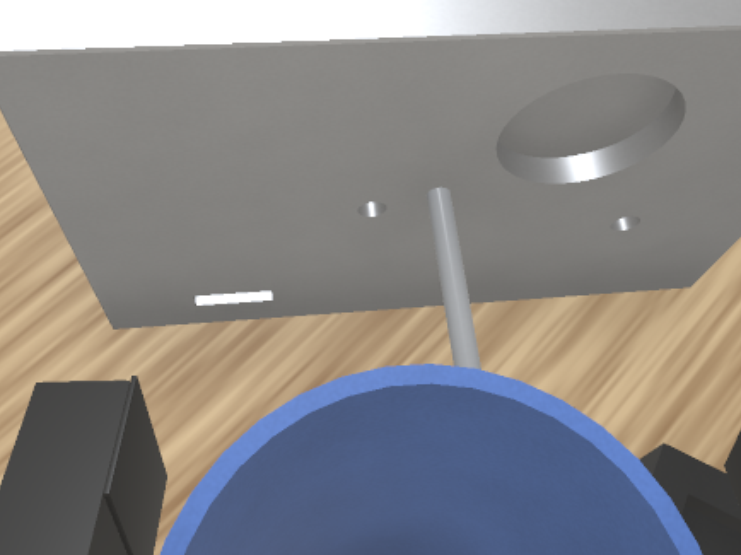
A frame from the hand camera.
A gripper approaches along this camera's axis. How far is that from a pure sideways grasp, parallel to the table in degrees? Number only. 64
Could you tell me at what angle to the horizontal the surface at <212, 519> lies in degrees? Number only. 83
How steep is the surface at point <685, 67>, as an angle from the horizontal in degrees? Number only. 90
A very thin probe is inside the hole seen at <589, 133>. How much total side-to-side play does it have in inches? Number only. 1.4
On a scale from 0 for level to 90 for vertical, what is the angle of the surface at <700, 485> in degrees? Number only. 0
